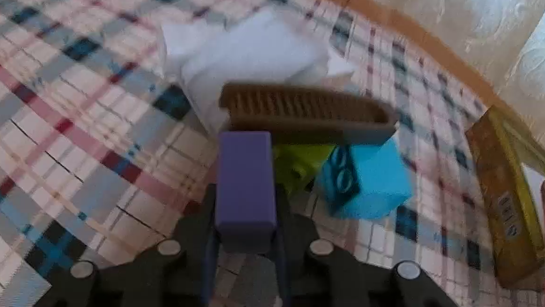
Question: Compared with panning left, does panning the camera right carry less or more chance of the cyan studded brick at column 366, row 180 blocking the middle of the view?
Answer: more

Question: A guess about which side of the cyan studded brick at column 366, row 180 the purple rectangular block at column 245, row 189 is on turned out incorrect. Which side was guessed, left or right?
Answer: right

Question: A rangefinder aimed at the white tissue pack at column 253, row 53 accidentally measured the purple rectangular block at column 245, row 189 instead. Is the resulting reading for the white tissue pack at column 253, row 53 too low or too high?
Answer: too low

